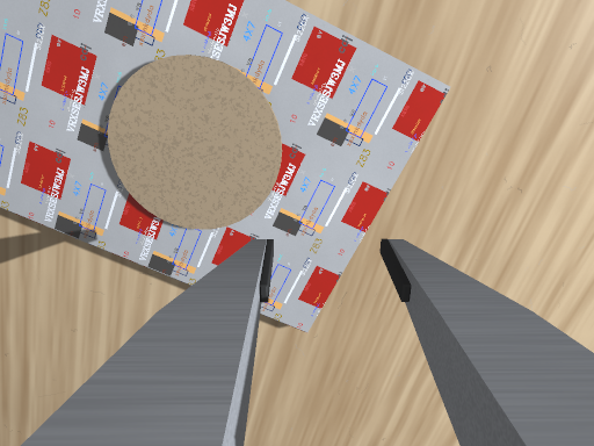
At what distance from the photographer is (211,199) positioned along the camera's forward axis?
0.214 metres

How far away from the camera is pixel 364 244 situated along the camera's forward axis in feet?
0.785

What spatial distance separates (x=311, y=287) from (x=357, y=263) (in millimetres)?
32

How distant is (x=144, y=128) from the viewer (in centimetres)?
20.2

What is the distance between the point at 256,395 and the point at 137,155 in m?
0.183

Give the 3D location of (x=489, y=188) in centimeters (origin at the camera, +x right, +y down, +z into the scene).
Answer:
(10.7, -1.9, 22.4)

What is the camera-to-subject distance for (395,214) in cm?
23.1

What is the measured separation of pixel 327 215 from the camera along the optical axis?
0.722ft

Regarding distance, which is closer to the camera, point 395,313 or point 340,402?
point 395,313

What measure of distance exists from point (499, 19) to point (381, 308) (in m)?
0.169

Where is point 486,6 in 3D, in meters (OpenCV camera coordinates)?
(0.090, -0.103, 0.191)

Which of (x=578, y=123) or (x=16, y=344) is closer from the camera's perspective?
(x=578, y=123)

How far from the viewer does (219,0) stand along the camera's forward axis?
0.183m

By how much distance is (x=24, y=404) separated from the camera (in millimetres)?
296

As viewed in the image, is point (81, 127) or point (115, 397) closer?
point (115, 397)

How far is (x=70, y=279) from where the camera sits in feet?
0.836

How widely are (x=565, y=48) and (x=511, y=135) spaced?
4.6 cm

